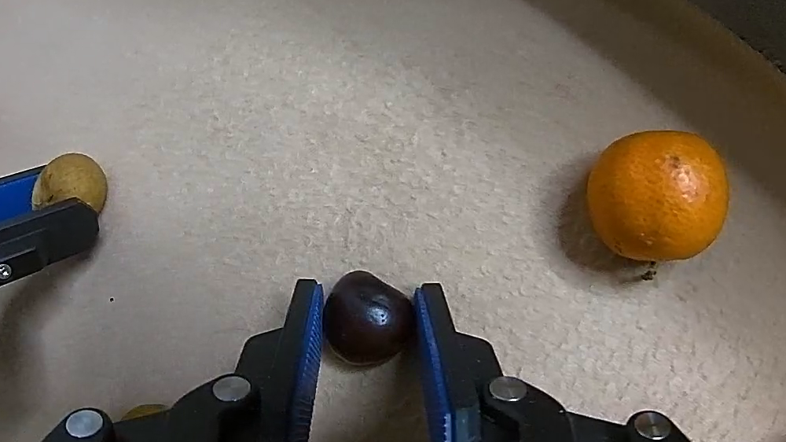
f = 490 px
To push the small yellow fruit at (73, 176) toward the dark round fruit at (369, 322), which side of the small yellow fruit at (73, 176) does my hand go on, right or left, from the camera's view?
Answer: left
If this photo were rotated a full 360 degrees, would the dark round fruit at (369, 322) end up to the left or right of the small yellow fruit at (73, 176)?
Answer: right
